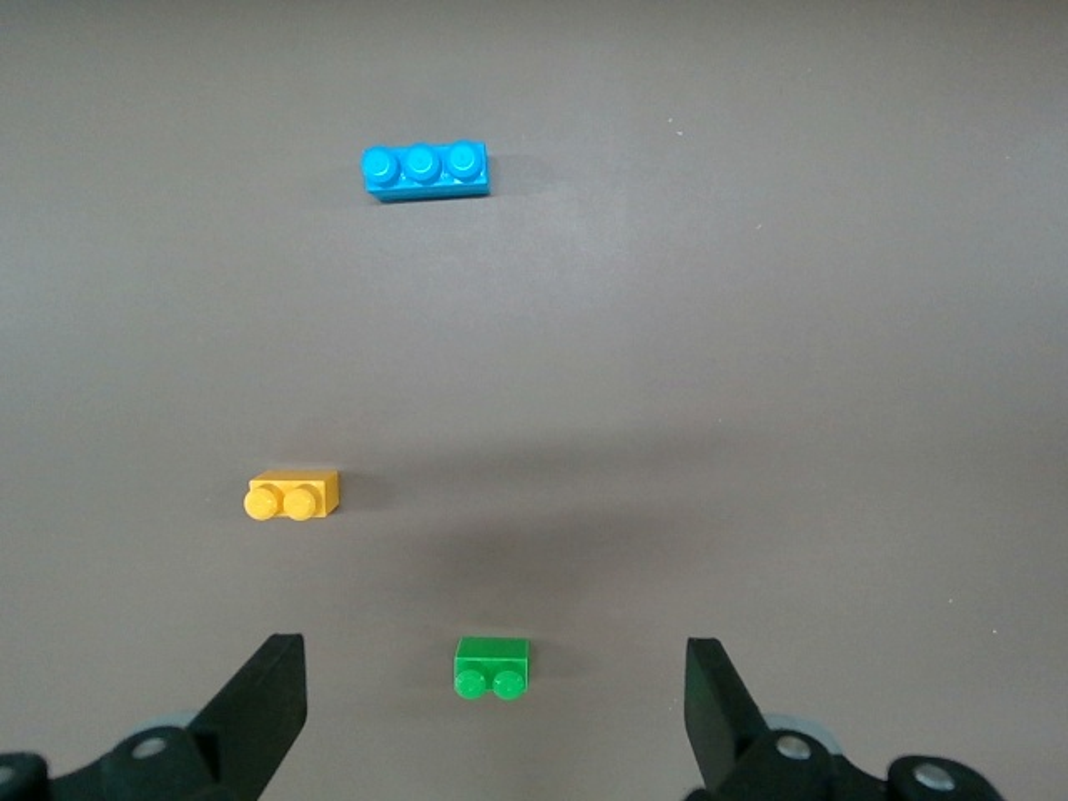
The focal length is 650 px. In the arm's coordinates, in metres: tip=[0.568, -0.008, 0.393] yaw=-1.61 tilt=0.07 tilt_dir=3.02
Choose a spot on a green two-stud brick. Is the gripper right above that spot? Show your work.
Green two-stud brick: pixel (496, 666)
Going straight down, the gripper lands at: (530, 405)
Gap right in the image ≈ -0.033 m
Gap up in the image ≈ -0.217 m
Image right, in the arm's axes = (cos(yaw), sin(yaw)) = (cos(-1.61), sin(-1.61)) = (-0.039, -0.999)
Image up, in the arm's axes = (-sin(yaw), cos(yaw)) = (0.999, -0.039)
Move = gap right × image right + gap up × image up = -0.033 × (-0.039, -0.999) + (-0.217) × (0.999, -0.039) = (-0.215, 0.041) m
Target = tip + move = (0.568, -0.008) + (-0.215, 0.041) = (0.353, 0.033) m
Length of the move = √((-0.215)² + 0.041²) = 0.219 m
Lined up (within 0.02 m)? 0.219 ≥ 0.02, so no
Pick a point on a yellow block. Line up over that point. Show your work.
Yellow block: pixel (292, 498)
Going straight down, the gripper lands at: (530, 405)
Gap right in the image ≈ -0.192 m
Gap up in the image ≈ -0.063 m
Image right, in the arm's axes = (cos(yaw), sin(yaw)) = (cos(-1.61), sin(-1.61)) = (-0.039, -0.999)
Image up, in the arm's axes = (-sin(yaw), cos(yaw)) = (0.999, -0.039)
Move = gap right × image right + gap up × image up = -0.192 × (-0.039, -0.999) + (-0.063) × (0.999, -0.039) = (-0.055, 0.194) m
Target = tip + move = (0.568, -0.008) + (-0.055, 0.194) = (0.513, 0.186) m
Length of the move = √((-0.055)² + 0.194²) = 0.202 m
Lined up to begin with (within 0.02 m)? 0.202 ≥ 0.02, so no
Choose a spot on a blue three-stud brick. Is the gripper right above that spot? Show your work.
Blue three-stud brick: pixel (426, 166)
Going straight down, the gripper lands at: (530, 405)
Gap right in the image ≈ -0.073 m
Gap up in the image ≈ 0.192 m
Image right, in the arm's axes = (cos(yaw), sin(yaw)) = (cos(-1.61), sin(-1.61)) = (-0.039, -0.999)
Image up, in the arm's axes = (-sin(yaw), cos(yaw)) = (0.999, -0.039)
Move = gap right × image right + gap up × image up = -0.073 × (-0.039, -0.999) + 0.192 × (0.999, -0.039) = (0.195, 0.065) m
Target = tip + move = (0.568, -0.008) + (0.195, 0.065) = (0.763, 0.057) m
Length of the move = √(0.195² + 0.065²) = 0.206 m
Lined up (within 0.02 m)? 0.206 ≥ 0.02, so no
